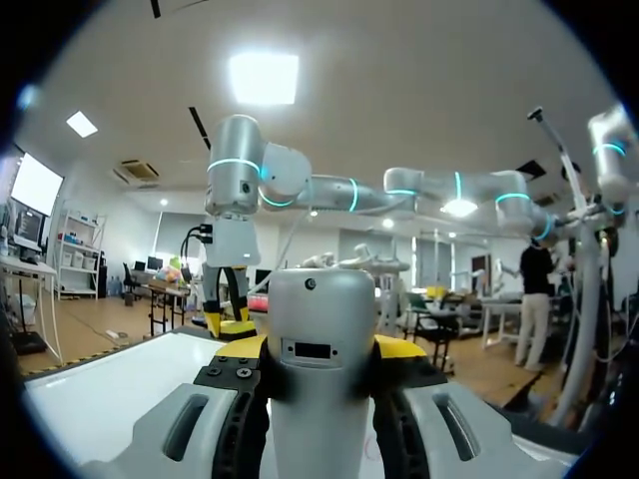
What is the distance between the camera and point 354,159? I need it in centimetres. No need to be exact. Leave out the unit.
275
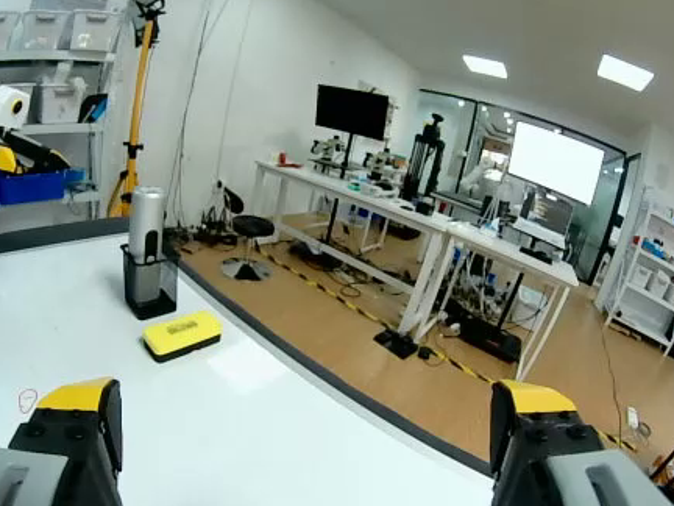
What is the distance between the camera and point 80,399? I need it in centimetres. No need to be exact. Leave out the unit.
7
